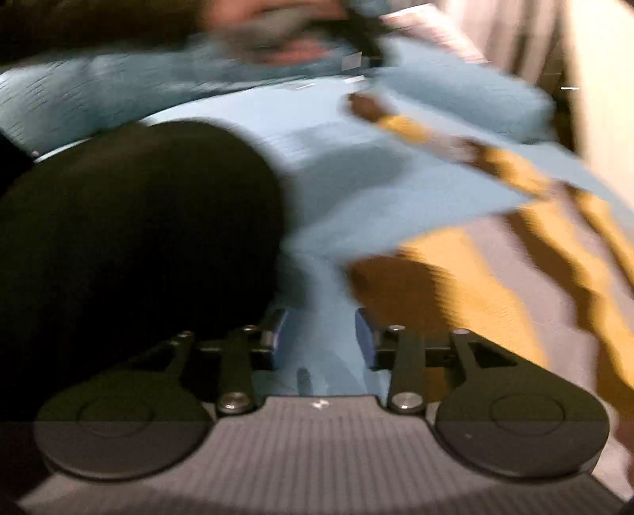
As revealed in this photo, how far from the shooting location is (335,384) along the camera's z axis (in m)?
0.151

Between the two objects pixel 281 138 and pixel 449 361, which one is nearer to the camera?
pixel 449 361

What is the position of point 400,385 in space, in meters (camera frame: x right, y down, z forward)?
(0.019, 0.031, 0.064)

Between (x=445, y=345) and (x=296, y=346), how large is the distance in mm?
99

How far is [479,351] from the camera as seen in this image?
0.265 feet

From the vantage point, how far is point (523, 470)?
32mm

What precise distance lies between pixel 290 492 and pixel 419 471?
0.022 metres

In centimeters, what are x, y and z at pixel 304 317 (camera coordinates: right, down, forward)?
(-1.1, 3.9, 17.9)

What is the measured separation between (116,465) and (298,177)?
0.273 m

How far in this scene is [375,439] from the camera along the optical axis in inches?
1.85

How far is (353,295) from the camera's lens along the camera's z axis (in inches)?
7.54

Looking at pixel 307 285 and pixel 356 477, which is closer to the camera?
pixel 356 477

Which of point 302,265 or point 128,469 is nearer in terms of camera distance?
point 128,469

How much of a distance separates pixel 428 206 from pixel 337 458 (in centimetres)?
25.8

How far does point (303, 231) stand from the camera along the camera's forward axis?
0.753ft

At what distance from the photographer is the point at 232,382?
6.5 cm

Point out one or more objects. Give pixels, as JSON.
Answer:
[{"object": "brown hem", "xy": [396, 285]}]

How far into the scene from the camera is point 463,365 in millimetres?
69
